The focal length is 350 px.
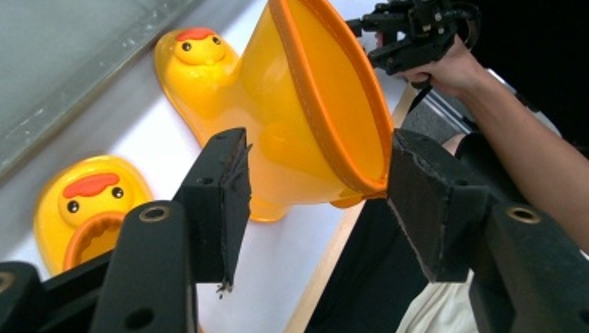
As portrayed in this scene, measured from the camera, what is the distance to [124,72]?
33.3 cm

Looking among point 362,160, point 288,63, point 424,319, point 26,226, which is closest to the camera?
point 288,63

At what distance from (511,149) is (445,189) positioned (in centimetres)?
46.1

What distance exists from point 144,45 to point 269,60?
0.645 feet

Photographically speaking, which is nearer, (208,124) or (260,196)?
(260,196)

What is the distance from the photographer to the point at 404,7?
40.5cm

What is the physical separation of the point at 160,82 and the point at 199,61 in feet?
0.164

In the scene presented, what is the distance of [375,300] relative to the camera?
44.9 centimetres

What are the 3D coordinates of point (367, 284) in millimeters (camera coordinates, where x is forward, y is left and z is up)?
(452, -95, -153)

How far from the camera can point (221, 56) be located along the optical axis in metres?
0.328

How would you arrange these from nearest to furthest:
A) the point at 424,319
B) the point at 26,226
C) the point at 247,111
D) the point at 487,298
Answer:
the point at 487,298
the point at 247,111
the point at 26,226
the point at 424,319

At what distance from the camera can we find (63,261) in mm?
247

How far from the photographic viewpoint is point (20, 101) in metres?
0.291

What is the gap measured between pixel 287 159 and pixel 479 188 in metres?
0.150

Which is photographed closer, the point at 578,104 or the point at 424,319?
the point at 424,319

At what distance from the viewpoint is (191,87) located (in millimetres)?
319

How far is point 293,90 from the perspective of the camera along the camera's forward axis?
0.643 ft

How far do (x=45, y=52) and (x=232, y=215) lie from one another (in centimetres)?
32.3

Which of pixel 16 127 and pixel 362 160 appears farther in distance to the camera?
pixel 16 127

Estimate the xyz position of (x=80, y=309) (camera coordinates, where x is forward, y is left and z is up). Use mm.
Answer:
(65, 40, -27)

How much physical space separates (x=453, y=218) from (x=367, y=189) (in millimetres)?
110

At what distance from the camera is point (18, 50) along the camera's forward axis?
0.300 meters

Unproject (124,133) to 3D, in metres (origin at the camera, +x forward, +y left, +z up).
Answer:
(0.319, 0.156, 0.030)
